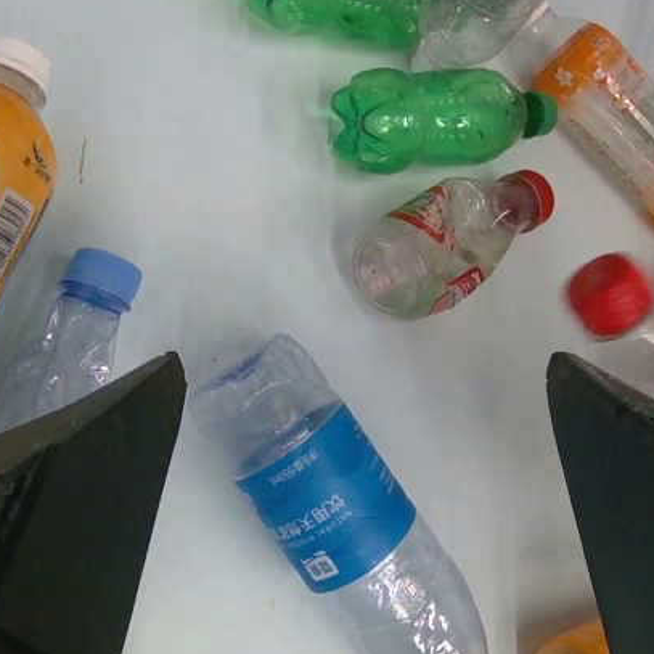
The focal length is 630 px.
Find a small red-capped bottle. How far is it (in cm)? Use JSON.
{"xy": [449, 238], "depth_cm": 35.5}
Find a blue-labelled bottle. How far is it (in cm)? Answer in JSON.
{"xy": [325, 490], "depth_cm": 27.2}
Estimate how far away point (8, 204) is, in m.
0.254
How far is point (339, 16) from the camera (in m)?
0.382
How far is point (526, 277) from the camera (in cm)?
43.3
